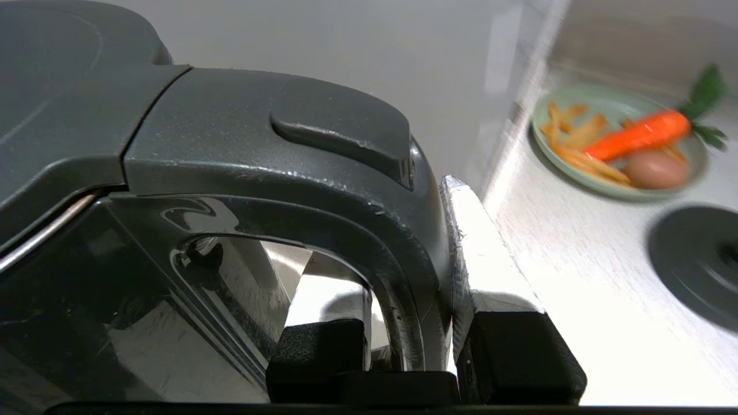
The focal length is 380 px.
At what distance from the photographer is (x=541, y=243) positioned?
0.377 metres

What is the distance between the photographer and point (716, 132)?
45.5cm

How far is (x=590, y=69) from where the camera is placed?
0.475 meters

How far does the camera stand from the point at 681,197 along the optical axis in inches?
16.37

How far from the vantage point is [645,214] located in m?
0.402

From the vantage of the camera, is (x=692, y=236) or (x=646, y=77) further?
(x=646, y=77)

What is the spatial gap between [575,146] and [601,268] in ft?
0.520

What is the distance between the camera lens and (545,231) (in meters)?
0.385

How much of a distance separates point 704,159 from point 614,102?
12.1 cm

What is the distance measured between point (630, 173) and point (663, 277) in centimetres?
12.5

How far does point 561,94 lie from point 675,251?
0.241 metres

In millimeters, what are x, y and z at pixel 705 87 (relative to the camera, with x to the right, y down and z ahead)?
(395, -148, 437)

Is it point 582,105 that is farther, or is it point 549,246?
point 582,105

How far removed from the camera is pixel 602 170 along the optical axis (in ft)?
1.372

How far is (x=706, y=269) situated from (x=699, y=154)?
178mm

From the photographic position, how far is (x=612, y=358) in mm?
307

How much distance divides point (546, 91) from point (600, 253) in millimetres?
237

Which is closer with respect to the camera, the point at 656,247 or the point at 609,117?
the point at 656,247

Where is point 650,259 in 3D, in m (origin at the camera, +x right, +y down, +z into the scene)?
(0.277, 0.046, 0.366)

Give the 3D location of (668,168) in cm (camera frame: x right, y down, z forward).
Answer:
(31.9, -4.8, 39.7)

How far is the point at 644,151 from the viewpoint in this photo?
0.426m
